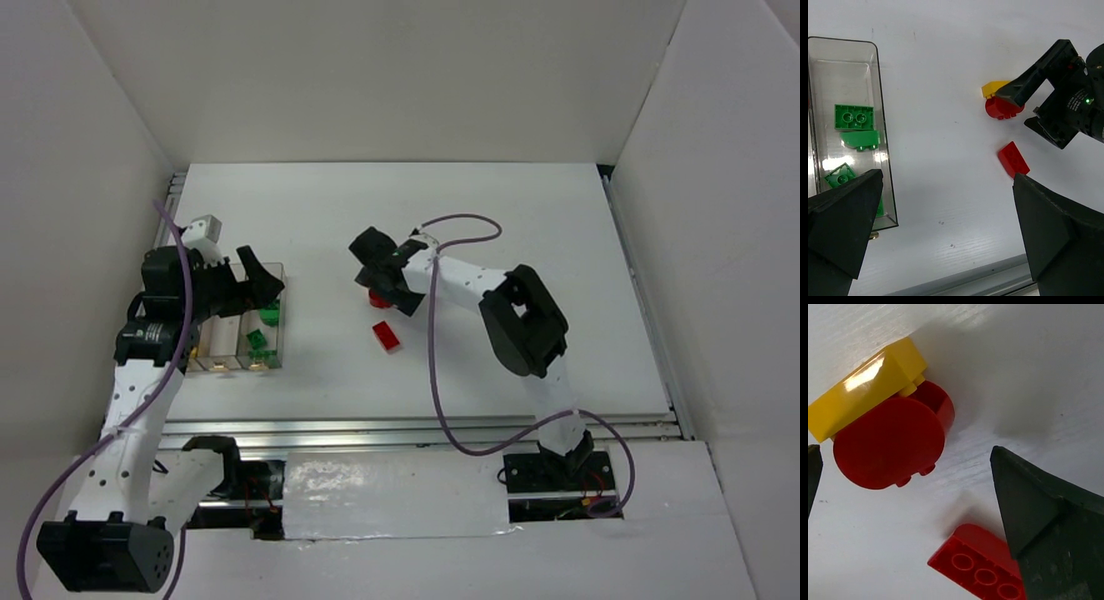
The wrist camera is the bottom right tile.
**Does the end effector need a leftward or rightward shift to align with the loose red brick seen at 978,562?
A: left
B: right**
B

